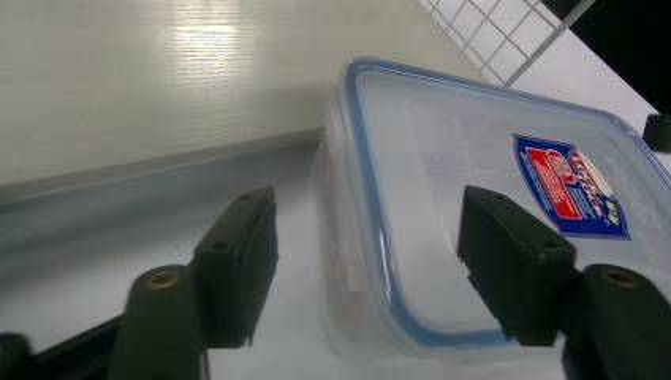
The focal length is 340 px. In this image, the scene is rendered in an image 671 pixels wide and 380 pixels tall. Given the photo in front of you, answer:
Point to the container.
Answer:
(475,182)

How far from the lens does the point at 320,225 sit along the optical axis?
0.175 m

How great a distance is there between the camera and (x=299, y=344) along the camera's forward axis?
0.467 feet

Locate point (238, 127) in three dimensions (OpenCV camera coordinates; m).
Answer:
(-0.049, -0.032, 0.175)

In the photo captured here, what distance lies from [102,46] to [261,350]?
16.9 centimetres

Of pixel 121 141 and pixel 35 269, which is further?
pixel 121 141

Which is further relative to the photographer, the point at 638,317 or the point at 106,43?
the point at 106,43

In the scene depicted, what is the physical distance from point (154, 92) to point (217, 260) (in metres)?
0.137

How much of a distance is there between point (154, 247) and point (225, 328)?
0.090 m

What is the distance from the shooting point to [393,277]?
0.114 meters

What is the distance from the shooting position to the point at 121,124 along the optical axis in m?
0.155

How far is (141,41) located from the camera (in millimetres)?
184

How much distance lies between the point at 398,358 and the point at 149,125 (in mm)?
156

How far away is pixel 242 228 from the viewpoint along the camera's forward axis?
0.252 feet

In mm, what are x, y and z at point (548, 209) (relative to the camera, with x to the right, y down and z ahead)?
(103, 10, 164)

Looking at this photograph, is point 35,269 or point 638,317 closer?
point 638,317

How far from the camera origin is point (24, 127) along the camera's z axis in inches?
5.50

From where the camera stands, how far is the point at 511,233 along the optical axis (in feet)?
0.249
